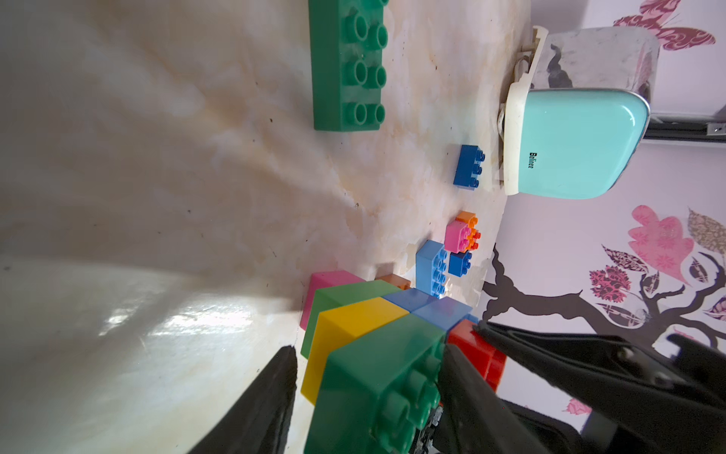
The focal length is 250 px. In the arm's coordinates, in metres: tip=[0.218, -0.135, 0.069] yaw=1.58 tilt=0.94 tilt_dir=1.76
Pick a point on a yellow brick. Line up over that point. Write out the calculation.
Yellow brick: at (349, 322)
Where the gripper would land: (365, 361)
Gap right in the image ≈ -0.001 m
Gap up in the image ≈ 0.013 m
Image right, in the arm's axes = (cos(yaw), sin(yaw)) = (cos(1.58), sin(1.58)) = (-0.009, 1.000)
Image up, in the arm's axes = (-sin(yaw), cos(yaw)) = (-1.000, -0.009)
Move = gap right × image right + gap up × image up = -0.001 × (-0.009, 1.000) + 0.013 × (-1.000, -0.009) = (-0.013, -0.001) m
Target = tip + move = (0.218, -0.135) + (-0.013, -0.001) = (0.205, -0.136) m
Distance to move = √((-0.013)² + (-0.001)²) = 0.013 m
Lined up to begin with (within 0.02 m)? 0.013 < 0.02, so yes
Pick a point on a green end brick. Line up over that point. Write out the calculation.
Green end brick: at (349, 33)
Where the gripper would land: (365, 361)
Gap right in the image ≈ 0.034 m (as if seen from straight overhead; perspective puts the point's pixel left of the landing spot)
Gap up in the image ≈ 0.113 m
Image right, in the arm's axes = (cos(yaw), sin(yaw)) = (cos(1.58), sin(1.58)) = (-0.009, 1.000)
Image up, in the arm's axes = (-sin(yaw), cos(yaw)) = (-1.000, -0.009)
Move = gap right × image right + gap up × image up = 0.034 × (-0.009, 1.000) + 0.113 × (-1.000, -0.009) = (-0.113, 0.033) m
Target = tip + move = (0.218, -0.135) + (-0.113, 0.033) = (0.105, -0.102) m
Distance to move = √((-0.113)² + 0.033²) = 0.118 m
Lined up to begin with (within 0.02 m)? 0.118 ≥ 0.02, so no
